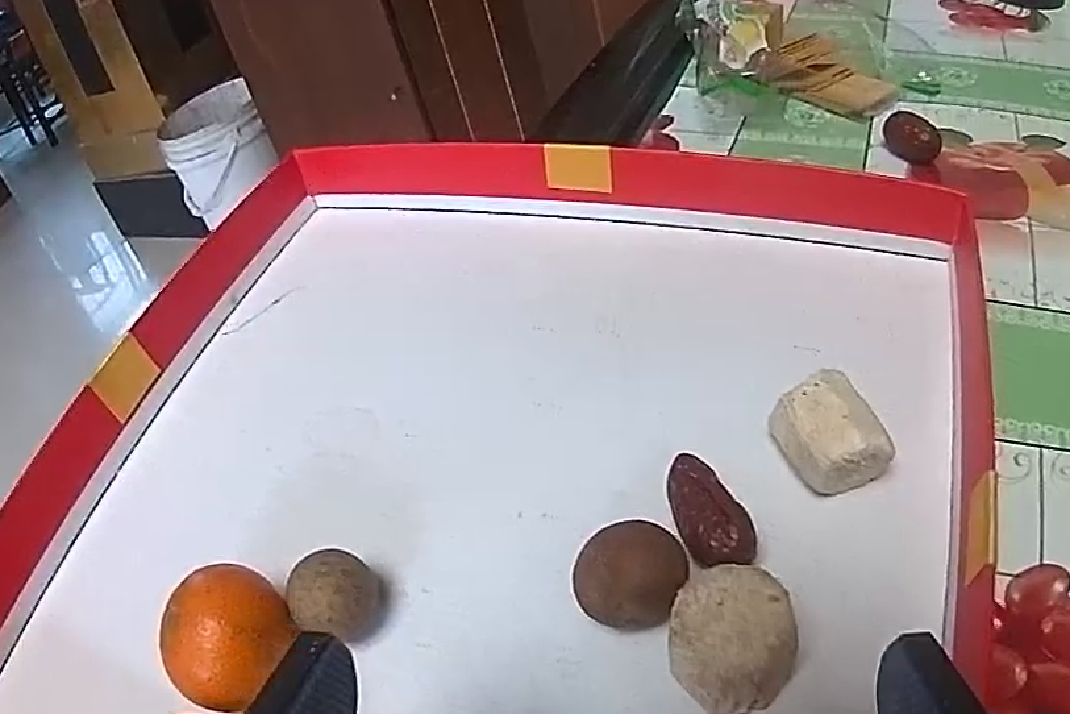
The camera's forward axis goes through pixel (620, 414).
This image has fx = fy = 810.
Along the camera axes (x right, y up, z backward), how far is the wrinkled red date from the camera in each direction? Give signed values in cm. [2.2, -2.0, -18.4]
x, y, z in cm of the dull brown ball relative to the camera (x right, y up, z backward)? [-6.4, -3.8, -17.4]
